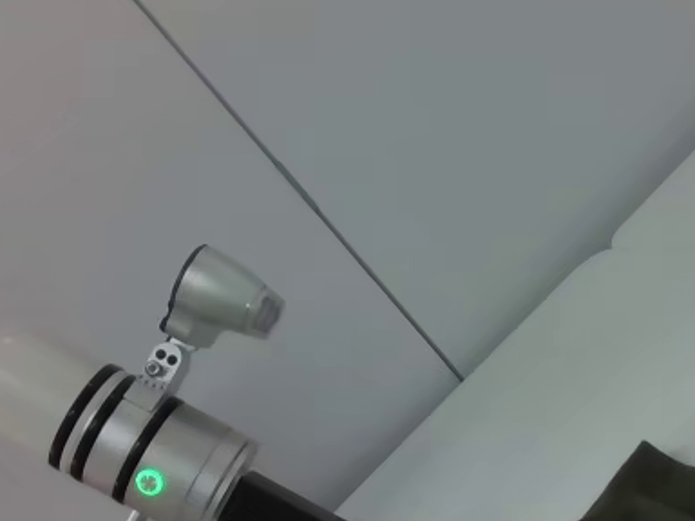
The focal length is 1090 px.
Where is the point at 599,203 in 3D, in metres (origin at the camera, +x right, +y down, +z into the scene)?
(0.215, -0.049, 0.923)

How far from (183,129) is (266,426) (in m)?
0.235

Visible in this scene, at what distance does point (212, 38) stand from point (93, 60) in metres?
0.087

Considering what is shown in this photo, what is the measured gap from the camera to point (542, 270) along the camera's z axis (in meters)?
0.909

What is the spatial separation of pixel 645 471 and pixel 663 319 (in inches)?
6.58

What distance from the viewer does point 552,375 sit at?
29.88 inches

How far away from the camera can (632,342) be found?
71.2cm

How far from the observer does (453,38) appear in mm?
887

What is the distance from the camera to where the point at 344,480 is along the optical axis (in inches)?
34.29

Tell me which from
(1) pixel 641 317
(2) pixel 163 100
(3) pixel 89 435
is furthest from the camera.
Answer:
(2) pixel 163 100

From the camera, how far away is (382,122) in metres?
0.874

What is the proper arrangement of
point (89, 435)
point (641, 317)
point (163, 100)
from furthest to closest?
point (163, 100) > point (641, 317) > point (89, 435)

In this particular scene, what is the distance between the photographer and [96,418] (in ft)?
1.717

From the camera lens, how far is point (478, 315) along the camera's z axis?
89.6 centimetres

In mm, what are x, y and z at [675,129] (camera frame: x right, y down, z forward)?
(285, -115, 941)

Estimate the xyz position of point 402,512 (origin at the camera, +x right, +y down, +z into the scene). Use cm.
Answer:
(3.8, 17.5, 75.4)

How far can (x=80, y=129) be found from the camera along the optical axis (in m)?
0.821

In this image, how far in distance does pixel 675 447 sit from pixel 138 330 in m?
0.422

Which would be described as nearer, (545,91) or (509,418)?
(509,418)

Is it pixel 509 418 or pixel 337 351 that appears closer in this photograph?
pixel 509 418

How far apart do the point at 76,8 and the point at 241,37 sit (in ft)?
0.384

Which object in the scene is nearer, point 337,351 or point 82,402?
point 82,402

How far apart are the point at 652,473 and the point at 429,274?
35.4cm
